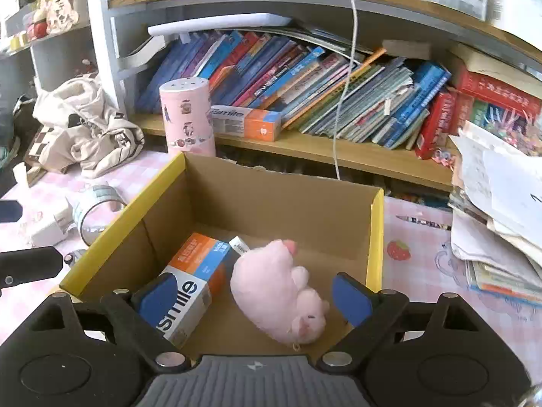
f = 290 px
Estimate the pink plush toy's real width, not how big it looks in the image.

About 7.0cm

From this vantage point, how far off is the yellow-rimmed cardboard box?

About 24.3cm

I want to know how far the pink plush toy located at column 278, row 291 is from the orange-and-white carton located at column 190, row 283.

About 9.4cm

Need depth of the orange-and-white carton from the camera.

About 28.7cm

